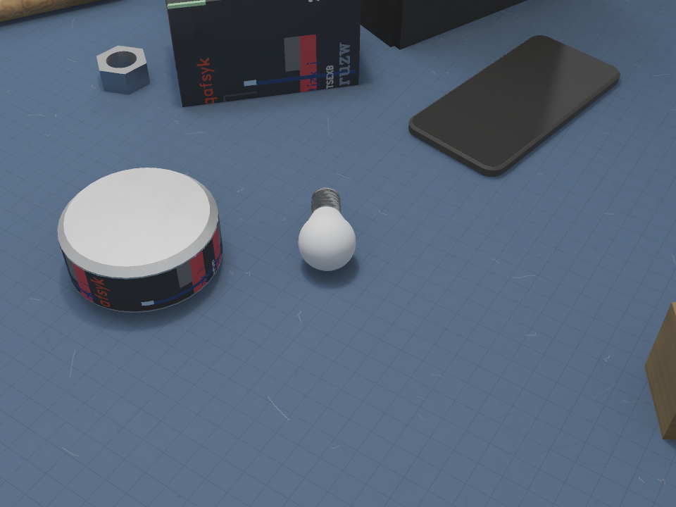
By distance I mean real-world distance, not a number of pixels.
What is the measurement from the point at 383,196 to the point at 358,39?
0.403ft

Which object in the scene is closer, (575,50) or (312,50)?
(312,50)

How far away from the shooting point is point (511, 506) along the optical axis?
0.383 m

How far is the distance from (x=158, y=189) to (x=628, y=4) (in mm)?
422

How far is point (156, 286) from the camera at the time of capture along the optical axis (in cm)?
44.4

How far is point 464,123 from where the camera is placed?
563mm

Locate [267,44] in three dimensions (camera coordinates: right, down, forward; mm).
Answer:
(-46, -137, 568)

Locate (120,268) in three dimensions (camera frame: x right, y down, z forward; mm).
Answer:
(-110, 8, 436)

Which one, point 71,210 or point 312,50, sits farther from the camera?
point 312,50

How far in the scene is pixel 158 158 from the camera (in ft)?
1.803

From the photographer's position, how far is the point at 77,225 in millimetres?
456

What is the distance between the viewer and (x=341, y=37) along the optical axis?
576mm

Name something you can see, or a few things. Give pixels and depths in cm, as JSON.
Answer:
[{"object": "bulb", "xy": [327, 233], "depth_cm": 46.0}, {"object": "phone", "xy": [513, 104], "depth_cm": 57.8}]

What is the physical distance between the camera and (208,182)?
0.534m

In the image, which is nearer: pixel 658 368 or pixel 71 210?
pixel 658 368

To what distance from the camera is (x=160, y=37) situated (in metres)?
0.649

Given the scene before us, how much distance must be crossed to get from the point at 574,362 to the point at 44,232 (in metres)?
0.305

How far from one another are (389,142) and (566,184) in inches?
4.51
